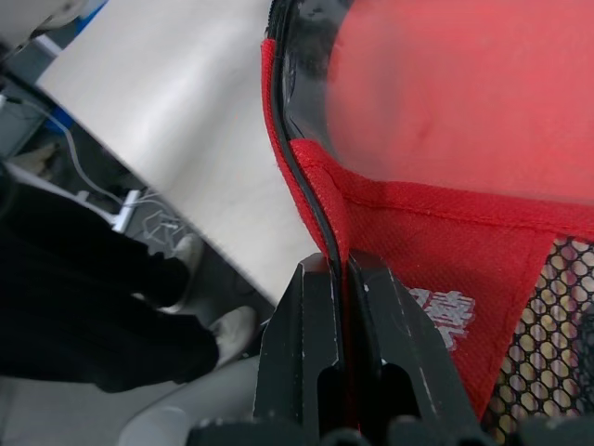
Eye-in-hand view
1. depth of the spot at pixel column 328, row 216
Use cm.
8.8 centimetres.
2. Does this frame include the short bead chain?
No.
3. What's the depth to the red printed panel near column 418, row 241 (cm)?
11.0 centimetres.
